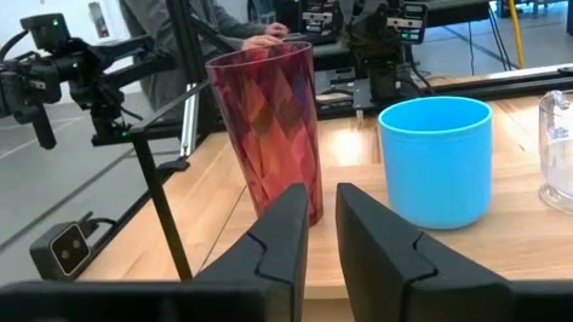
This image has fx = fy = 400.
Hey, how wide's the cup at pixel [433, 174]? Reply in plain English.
To grasp the cup at pixel [433, 174], the gripper must open about 80 millimetres.
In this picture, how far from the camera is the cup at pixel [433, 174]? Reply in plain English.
From the viewpoint of this photo, the cup at pixel [433, 174] is 293 millimetres away.
